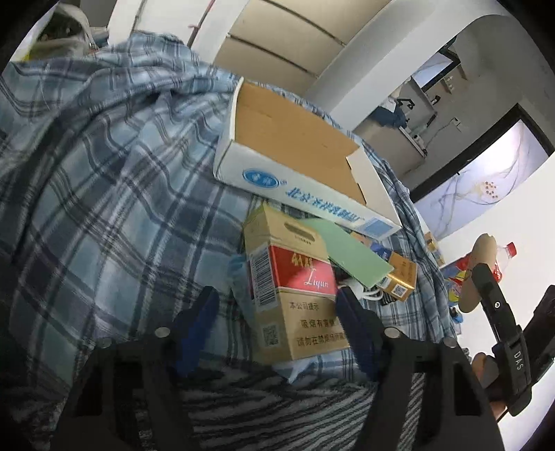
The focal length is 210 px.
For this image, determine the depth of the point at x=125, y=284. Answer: 9.0 centimetres
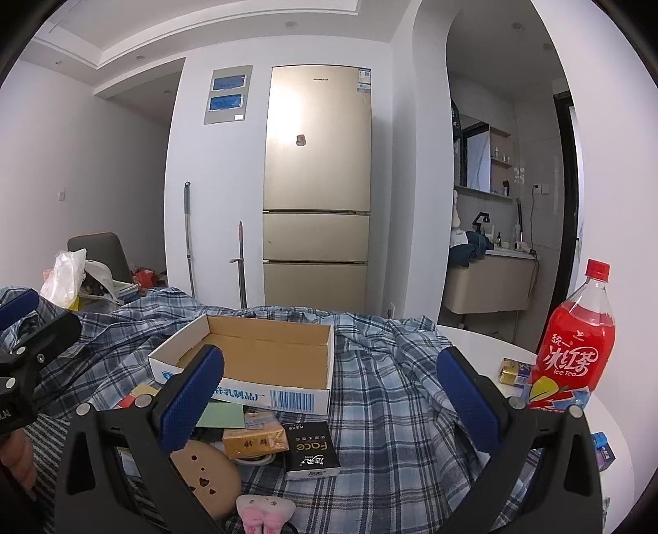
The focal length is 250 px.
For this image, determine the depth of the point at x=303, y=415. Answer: 26.6 centimetres
